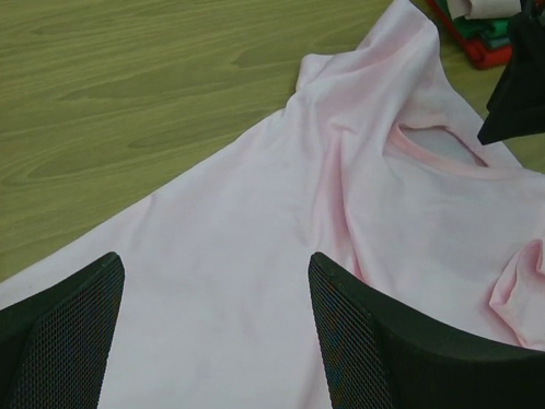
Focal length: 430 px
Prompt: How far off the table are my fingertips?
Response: 228mm.

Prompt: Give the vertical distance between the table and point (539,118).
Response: 115mm.

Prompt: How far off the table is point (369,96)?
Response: 23mm.

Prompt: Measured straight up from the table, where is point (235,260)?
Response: 0mm.

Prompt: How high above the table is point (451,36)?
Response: 0mm.

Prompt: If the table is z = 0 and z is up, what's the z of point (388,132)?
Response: 16mm.

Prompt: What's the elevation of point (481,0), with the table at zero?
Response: 75mm.

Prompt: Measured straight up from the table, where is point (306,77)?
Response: 18mm.

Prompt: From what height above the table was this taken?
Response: 372mm.

